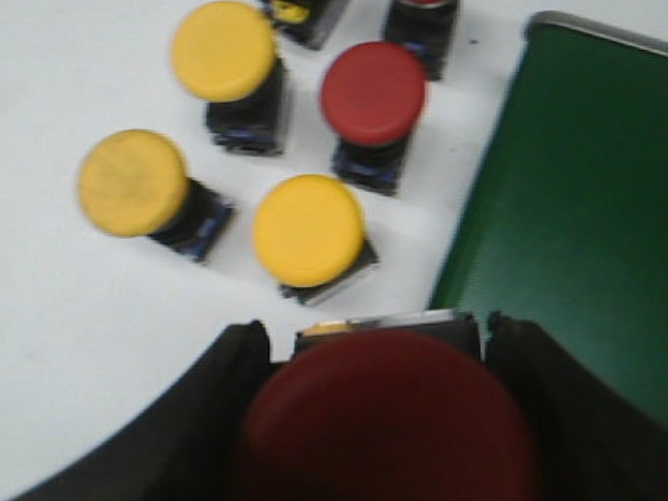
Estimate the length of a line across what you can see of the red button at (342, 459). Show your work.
Actual span ≈ 3.5 cm
Endpoints: (233, 459), (535, 459)
Span in pixels = 535 - 233 = 302 px
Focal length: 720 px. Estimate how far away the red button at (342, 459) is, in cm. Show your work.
Distance = focal length × actual span / span in pixels = 720 × 3.5 / 302 = 8.3 cm
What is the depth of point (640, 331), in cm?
23.6
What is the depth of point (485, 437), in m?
0.08
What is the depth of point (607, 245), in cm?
24.3
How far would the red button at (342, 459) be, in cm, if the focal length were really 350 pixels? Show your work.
Distance = focal length × actual span / span in pixels = 350 × 3.5 / 302 = 4.1 cm
